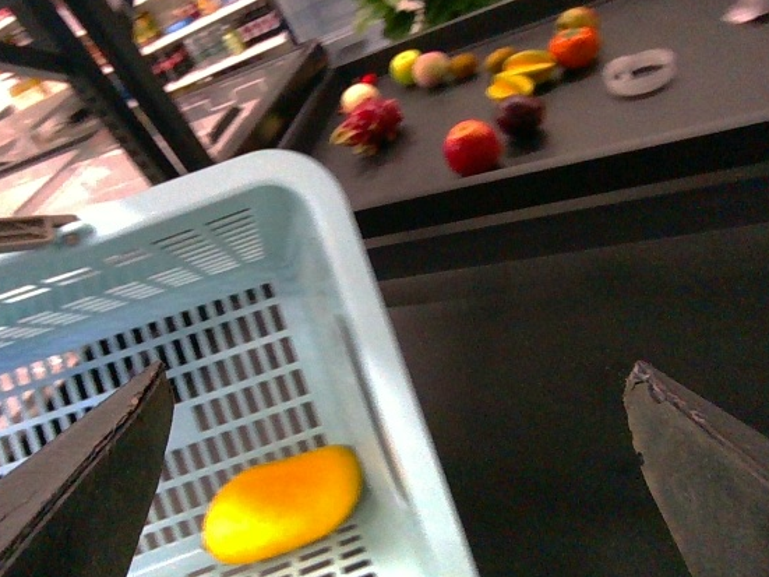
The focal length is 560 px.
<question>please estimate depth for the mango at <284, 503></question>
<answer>38.7 cm.</answer>
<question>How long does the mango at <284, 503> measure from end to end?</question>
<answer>12.1 cm.</answer>
